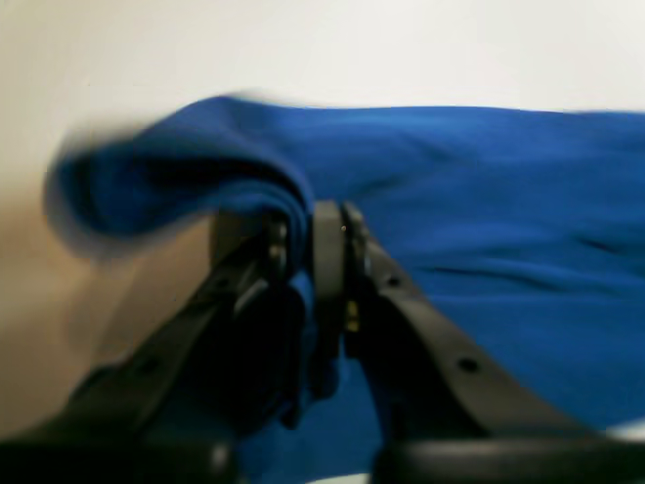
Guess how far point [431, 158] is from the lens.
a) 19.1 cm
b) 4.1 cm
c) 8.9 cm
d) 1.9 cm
a) 19.1 cm
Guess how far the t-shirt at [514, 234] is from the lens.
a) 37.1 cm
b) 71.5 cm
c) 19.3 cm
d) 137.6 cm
c) 19.3 cm
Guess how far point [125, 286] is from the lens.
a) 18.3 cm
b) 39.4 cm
a) 18.3 cm
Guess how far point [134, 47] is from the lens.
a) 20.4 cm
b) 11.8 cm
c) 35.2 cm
a) 20.4 cm
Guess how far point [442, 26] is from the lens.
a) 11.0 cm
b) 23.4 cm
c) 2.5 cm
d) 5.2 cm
b) 23.4 cm
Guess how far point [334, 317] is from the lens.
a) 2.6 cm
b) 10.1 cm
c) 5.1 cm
b) 10.1 cm
